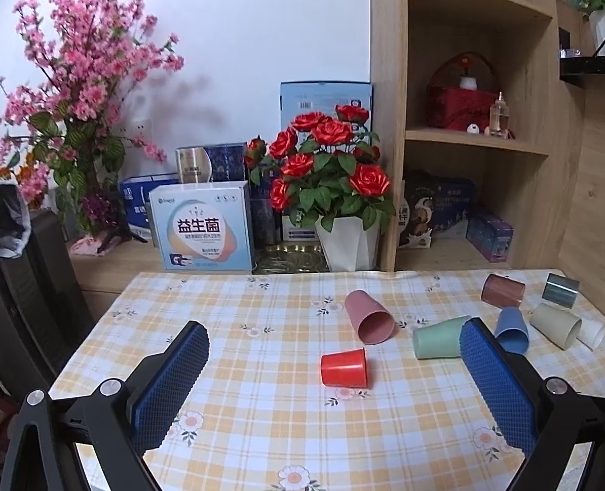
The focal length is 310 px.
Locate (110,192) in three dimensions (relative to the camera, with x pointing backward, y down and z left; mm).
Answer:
(-958, -179, 694)

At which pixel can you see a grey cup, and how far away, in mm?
[561, 288], 546 mm

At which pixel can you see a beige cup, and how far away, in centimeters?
[555, 325], 44.5 centimeters

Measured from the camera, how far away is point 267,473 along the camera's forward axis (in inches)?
12.52

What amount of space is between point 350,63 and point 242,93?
360 mm

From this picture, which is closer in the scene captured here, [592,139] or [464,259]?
[592,139]

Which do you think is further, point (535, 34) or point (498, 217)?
point (498, 217)

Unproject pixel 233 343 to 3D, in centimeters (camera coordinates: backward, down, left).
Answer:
(-54.9, 18.2, 12.9)

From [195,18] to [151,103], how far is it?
0.336m

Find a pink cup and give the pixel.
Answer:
(369, 318)

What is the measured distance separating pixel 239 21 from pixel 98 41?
51.0 centimetres

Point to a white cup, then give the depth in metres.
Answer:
(592, 332), 0.432 metres

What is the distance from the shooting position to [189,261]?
0.847 metres

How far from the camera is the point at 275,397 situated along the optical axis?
43.8cm

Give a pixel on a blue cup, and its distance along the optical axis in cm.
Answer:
(513, 329), 47.2 cm

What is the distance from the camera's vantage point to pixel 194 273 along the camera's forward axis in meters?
0.847

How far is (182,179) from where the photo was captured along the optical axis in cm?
86.2

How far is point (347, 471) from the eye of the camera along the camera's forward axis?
1.038 ft

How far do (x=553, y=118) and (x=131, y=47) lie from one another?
1.328 m

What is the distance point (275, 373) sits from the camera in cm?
48.3

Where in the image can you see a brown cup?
(502, 290)

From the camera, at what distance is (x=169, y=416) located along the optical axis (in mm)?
80
